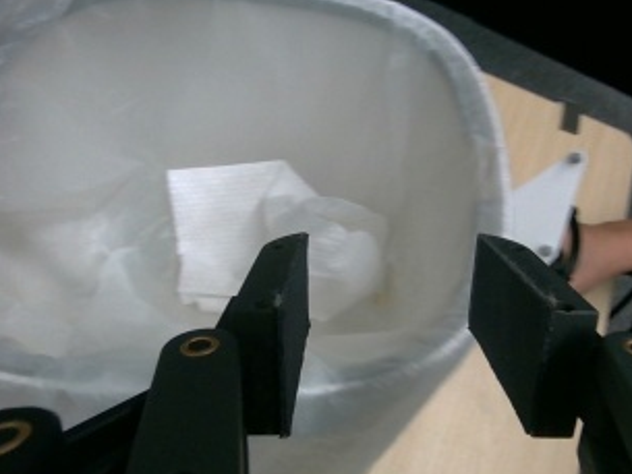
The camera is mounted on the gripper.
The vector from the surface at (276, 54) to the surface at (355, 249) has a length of 105 mm.
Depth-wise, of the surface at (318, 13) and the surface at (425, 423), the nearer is the surface at (318, 13).
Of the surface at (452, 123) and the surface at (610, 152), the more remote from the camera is the surface at (610, 152).
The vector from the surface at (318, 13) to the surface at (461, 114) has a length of 84 mm.
